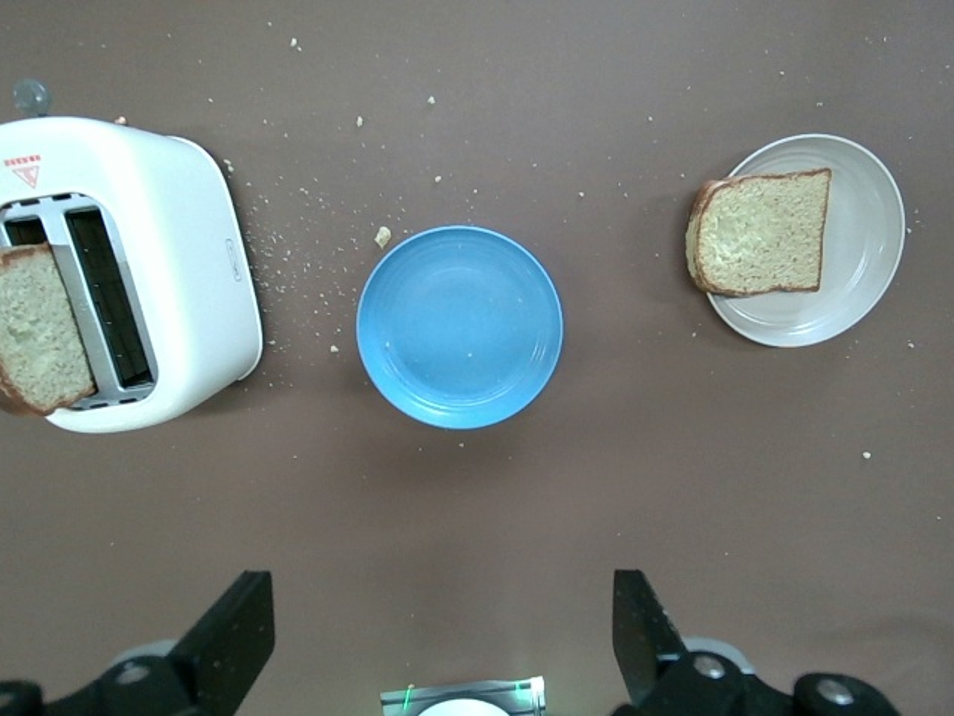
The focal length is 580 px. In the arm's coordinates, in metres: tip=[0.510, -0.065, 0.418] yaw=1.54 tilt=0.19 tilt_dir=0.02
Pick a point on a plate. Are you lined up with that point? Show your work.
Plate: pixel (458, 309)
Spot straight below the gripper: (466, 312)
Error right in the image ≈ -0.008 m
Error up in the image ≈ 0.004 m
Image right, in the arm's axes = (cos(yaw), sin(yaw)) = (cos(1.54), sin(1.54)) = (0.031, 1.000)
Image up, in the arm's axes = (-sin(yaw), cos(yaw)) = (-1.000, 0.031)
Move = error right · image right + error up · image up = -0.008 · (0.031, 1.000) + 0.004 · (-1.000, 0.031) = (-0.004, -0.008) m
New position = tip + move = (0.510, -0.065) + (-0.004, -0.008) = (0.506, -0.073) m
Length of the move = √((-0.004)² + (-0.008)²) = 0.009 m
Lined up (within 0.02 m)? 0.009 < 0.02, so yes
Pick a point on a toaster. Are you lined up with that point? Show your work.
Toaster: pixel (130, 205)
Spot straight below the gripper: (466, 312)
Error right in the image ≈ -0.225 m
Error up in the image ≈ 0.107 m
Image right, in the arm's axes = (cos(yaw), sin(yaw)) = (cos(1.54), sin(1.54)) = (0.031, 1.000)
Image up, in the arm's axes = (-sin(yaw), cos(yaw)) = (-1.000, 0.031)
Move = error right · image right + error up · image up = -0.225 · (0.031, 1.000) + 0.107 · (-1.000, 0.031) = (-0.114, -0.222) m
New position = tip + move = (0.510, -0.065) + (-0.114, -0.222) = (0.396, -0.287) m
Length of the move = √((-0.114)² + (-0.222)²) = 0.250 m
Lined up (within 0.02 m)? 0.250 ≥ 0.02, so no
